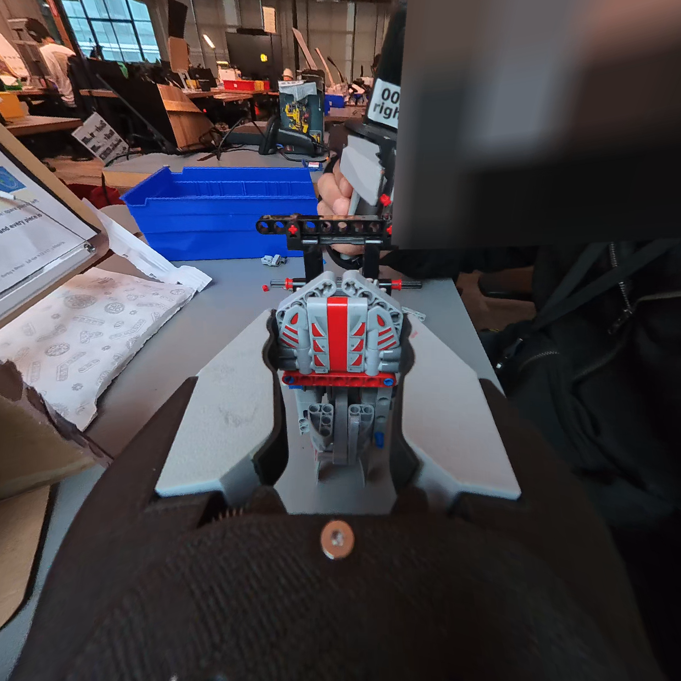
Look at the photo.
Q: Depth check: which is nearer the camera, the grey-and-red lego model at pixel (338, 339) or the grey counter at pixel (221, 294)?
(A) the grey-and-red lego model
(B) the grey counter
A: (A)
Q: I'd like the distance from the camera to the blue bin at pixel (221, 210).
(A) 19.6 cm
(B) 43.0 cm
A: (B)
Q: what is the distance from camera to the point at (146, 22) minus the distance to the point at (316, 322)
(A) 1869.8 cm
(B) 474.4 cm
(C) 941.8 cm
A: (B)
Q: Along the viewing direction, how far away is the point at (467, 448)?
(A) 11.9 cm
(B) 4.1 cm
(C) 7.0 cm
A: (C)
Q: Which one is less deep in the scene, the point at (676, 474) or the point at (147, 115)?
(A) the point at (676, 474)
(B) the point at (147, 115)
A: (A)
